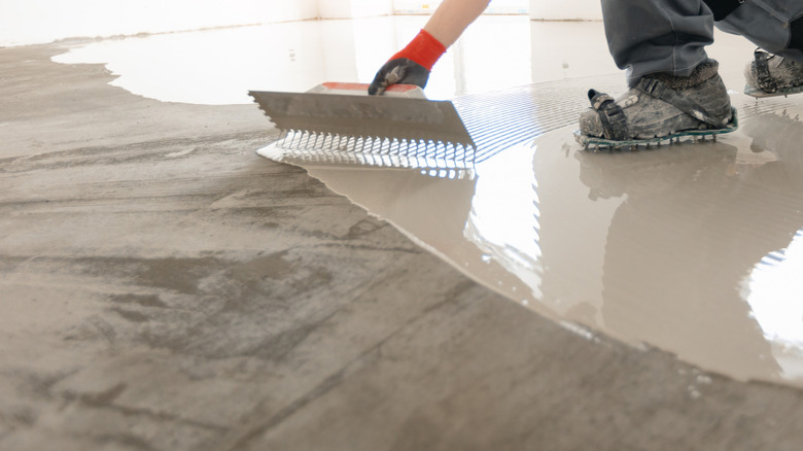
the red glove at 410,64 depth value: 194.4 cm
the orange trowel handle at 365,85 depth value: 195.8 cm
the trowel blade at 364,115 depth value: 194.3 cm
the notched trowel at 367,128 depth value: 197.4 cm
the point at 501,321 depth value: 124.1 cm
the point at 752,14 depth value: 194.6 cm
